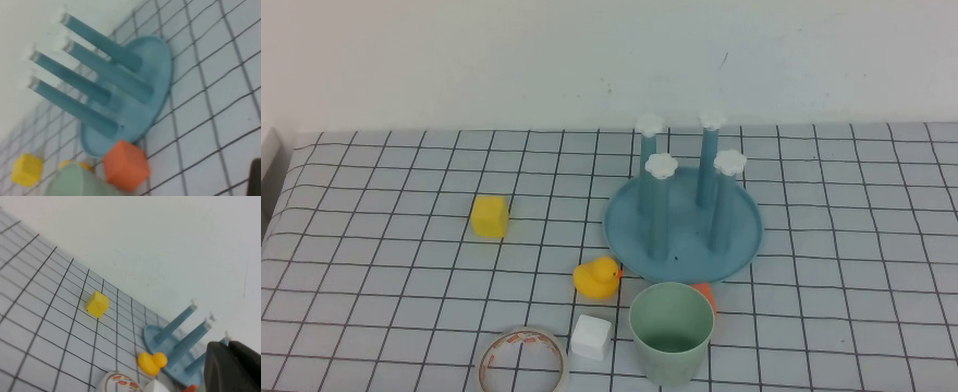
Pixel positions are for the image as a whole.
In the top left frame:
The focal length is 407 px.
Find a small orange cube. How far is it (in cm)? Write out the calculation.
Position in the image: (126, 165)
Edges: (109, 150), (142, 183)
Size in pixels = √((142 − 109)² + (183 − 150)²) = 47 px
Physical size ≈ 4.8 cm
Depth = focal length × physical size ÷ size in pixels = 407 × 4.8 ÷ 47 = 41.6 cm
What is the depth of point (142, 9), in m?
0.606
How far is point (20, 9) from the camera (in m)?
0.634
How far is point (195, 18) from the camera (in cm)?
49.2
